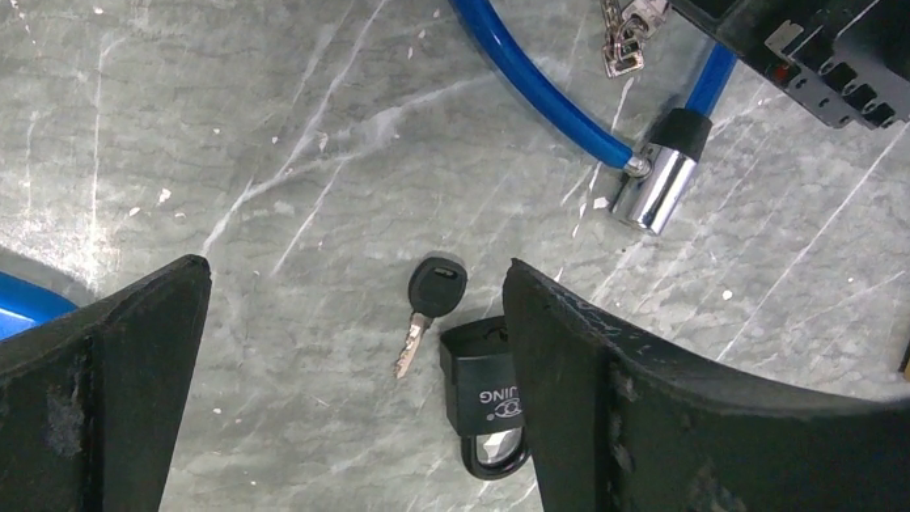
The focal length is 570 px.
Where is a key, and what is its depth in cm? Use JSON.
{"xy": [439, 279], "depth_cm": 26.2}
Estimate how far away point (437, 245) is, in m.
0.265
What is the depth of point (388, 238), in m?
0.257
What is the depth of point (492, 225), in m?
0.271
